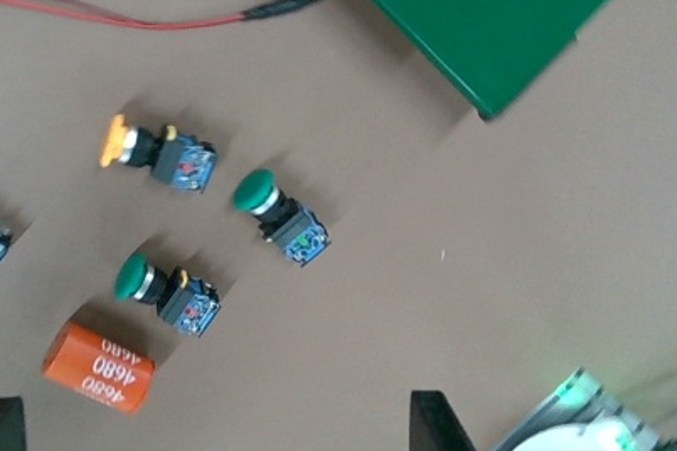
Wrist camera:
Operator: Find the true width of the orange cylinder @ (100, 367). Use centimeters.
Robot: Approximately 4.6 centimeters.
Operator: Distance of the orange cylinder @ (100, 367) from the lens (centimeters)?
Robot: About 50.2 centimeters from the camera.
